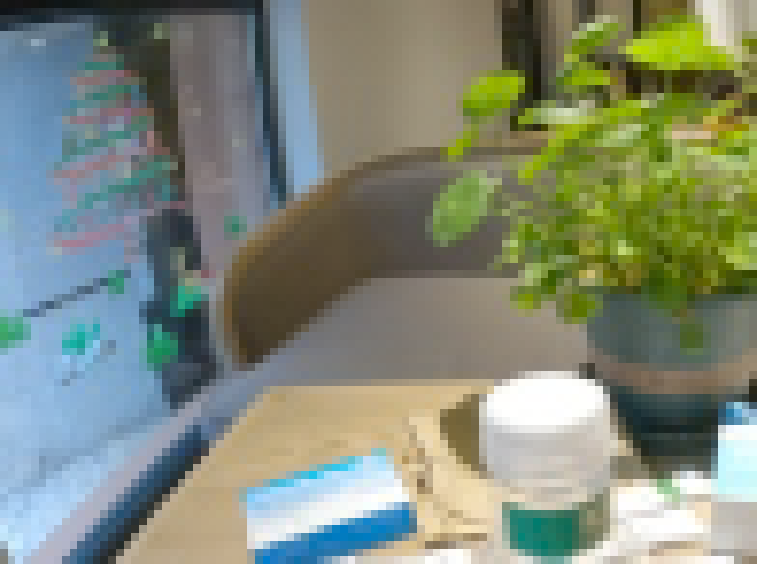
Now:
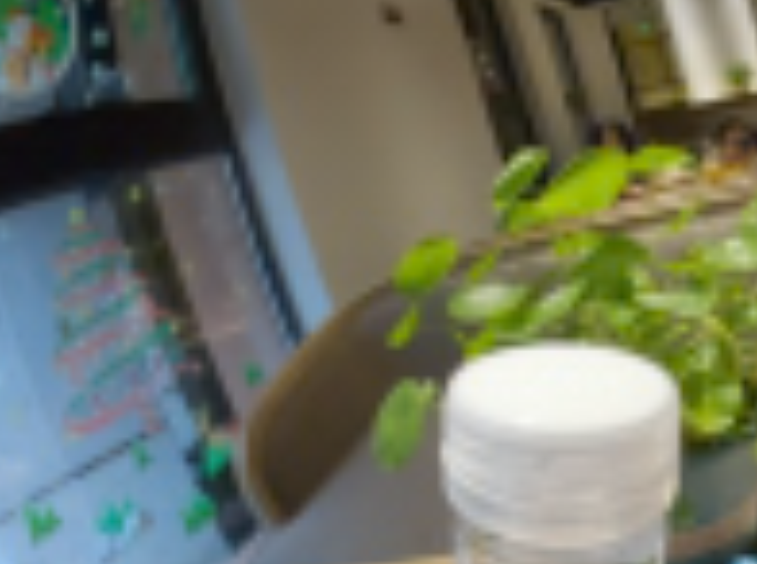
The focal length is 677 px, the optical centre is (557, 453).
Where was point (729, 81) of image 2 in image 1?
[742, 47]
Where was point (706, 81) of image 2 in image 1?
[719, 42]
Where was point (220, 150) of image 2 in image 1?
[246, 7]
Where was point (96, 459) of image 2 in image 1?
[72, 279]
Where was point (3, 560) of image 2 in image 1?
out of view
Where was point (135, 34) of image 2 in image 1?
out of view
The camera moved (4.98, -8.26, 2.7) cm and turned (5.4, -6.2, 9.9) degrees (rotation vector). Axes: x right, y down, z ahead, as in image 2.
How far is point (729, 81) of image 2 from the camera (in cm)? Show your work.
Same point in image 1: (742, 47)
Lens distortion: too large to triangulate
Depth ≈ 428.5 cm
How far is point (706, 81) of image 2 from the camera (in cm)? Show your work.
Same point in image 1: (719, 42)
Lens distortion: too large to triangulate
Depth ≈ 433.7 cm
